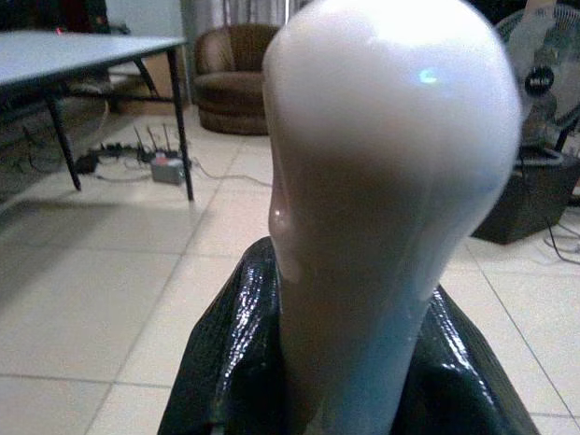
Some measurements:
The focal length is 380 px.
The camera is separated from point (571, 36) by 111 cm.
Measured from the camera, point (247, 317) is 6 cm away.
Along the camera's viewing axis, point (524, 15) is 110 cm out.
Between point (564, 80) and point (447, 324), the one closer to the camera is point (447, 324).
